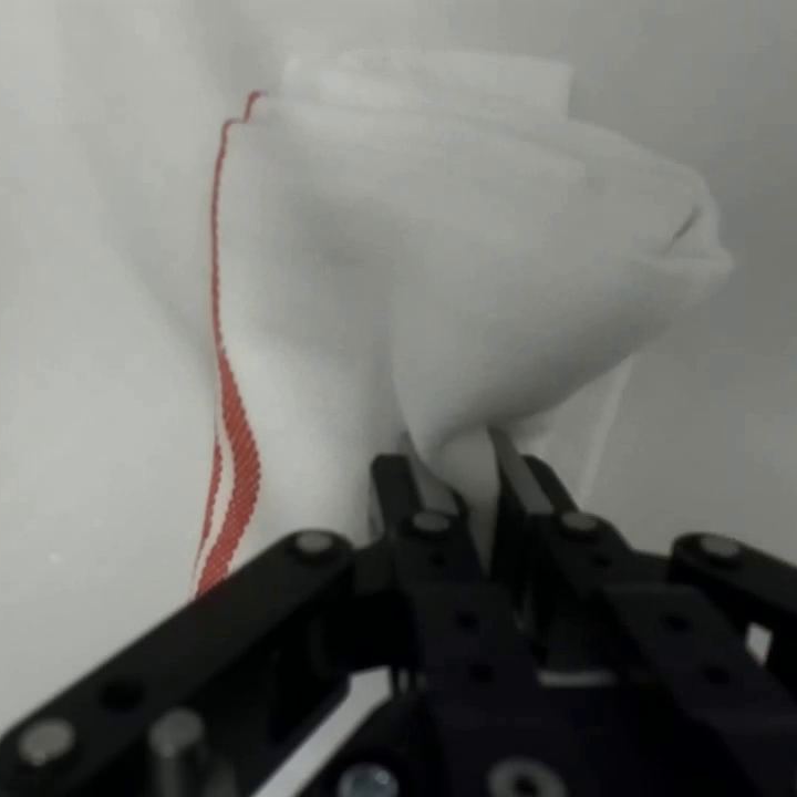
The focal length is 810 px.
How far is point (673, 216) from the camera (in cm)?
14.7
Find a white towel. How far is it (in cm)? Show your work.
Location: (466, 245)
Edge pixels: (213, 316), (652, 337)
Apparent size = √((652 - 213)² + (337 - 316)²) = 440 px
Actual size ≈ 8.6 cm
Distance = focal length · actual size / apparent size = 810 · 8.6 / 440 = 15.8 cm
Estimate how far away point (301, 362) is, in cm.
16.6
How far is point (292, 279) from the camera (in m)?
0.17
